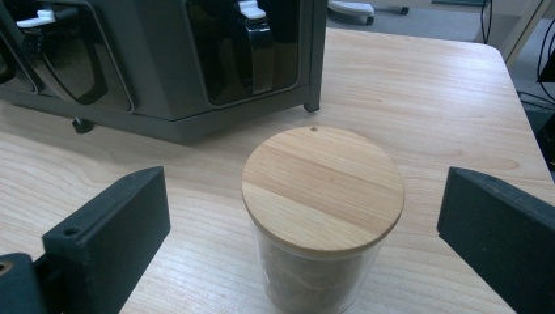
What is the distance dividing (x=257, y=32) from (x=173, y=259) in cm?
15.3

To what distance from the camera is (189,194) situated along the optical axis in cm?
21.7

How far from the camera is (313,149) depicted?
0.418ft

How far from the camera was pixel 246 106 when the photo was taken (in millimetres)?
236

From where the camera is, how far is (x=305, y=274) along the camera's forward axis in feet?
0.374

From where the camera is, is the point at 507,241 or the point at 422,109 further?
the point at 422,109

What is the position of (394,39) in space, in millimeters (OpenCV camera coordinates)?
(166, -165, 399)

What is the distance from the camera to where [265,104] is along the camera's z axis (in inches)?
9.53

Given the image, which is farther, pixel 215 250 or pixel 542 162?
pixel 542 162

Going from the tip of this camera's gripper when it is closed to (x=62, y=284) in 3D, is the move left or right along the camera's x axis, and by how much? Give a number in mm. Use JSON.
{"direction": "left", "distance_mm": 52}

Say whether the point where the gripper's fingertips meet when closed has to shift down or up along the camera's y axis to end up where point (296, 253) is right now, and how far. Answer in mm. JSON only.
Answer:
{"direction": "down", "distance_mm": 27}

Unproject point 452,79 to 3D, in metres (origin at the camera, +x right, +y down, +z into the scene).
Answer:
(0.199, -0.088, 0.320)

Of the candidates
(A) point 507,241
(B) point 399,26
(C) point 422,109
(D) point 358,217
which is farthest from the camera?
(B) point 399,26

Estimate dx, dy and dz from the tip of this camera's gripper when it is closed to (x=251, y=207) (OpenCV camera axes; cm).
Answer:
(-1.8, 1.2, -0.6)

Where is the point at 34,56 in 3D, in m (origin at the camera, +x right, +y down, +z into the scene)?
(-0.153, -0.063, 0.178)

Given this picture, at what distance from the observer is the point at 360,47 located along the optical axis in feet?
1.265

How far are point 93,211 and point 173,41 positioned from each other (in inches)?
5.72

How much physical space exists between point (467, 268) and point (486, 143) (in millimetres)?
129

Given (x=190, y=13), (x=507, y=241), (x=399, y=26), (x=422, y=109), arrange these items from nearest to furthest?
(x=507, y=241)
(x=190, y=13)
(x=422, y=109)
(x=399, y=26)

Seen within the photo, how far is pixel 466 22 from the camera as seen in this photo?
1.920 meters

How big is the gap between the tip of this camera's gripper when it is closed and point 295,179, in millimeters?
4

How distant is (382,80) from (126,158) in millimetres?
277

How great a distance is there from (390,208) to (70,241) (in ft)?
0.314

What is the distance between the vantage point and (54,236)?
0.184 ft

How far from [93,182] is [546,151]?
4.824 ft

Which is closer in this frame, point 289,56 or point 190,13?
point 190,13

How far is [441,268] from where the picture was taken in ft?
0.560
